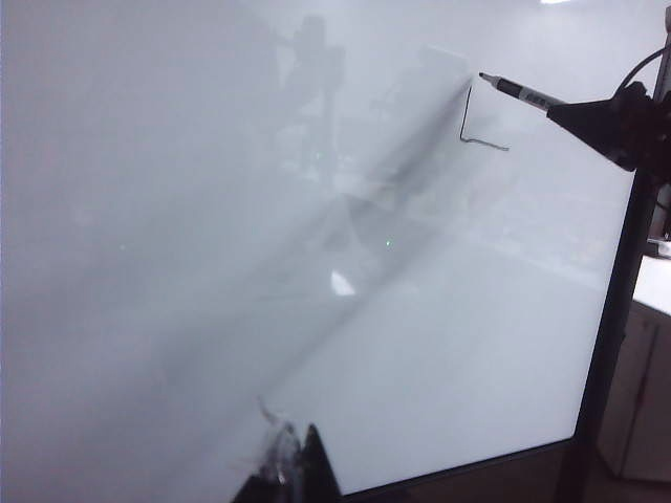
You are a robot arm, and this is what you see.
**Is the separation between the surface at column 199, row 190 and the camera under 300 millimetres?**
no

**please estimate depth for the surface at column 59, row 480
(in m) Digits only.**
0.473

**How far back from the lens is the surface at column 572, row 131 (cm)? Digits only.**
42.2

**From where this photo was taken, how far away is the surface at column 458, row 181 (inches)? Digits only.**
21.2

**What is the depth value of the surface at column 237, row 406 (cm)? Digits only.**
52.4

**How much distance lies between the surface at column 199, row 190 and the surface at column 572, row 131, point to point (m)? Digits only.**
0.336

